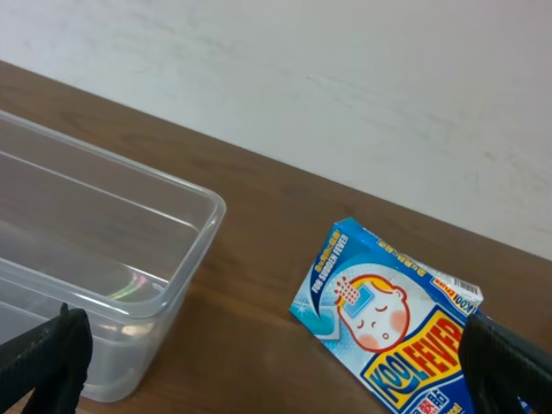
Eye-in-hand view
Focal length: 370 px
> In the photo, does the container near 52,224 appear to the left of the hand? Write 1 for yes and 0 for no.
1
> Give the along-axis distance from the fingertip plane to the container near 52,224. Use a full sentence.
The forward offset of the container near 52,224 from the gripper's fingertips along the approach axis is 21.6 centimetres.
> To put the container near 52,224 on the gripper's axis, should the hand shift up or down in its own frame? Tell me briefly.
Go down.
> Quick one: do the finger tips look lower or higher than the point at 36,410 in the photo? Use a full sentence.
The finger tips are higher in the photo.
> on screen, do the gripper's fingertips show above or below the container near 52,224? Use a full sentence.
In the photo, the gripper's fingertips are below the container near 52,224.
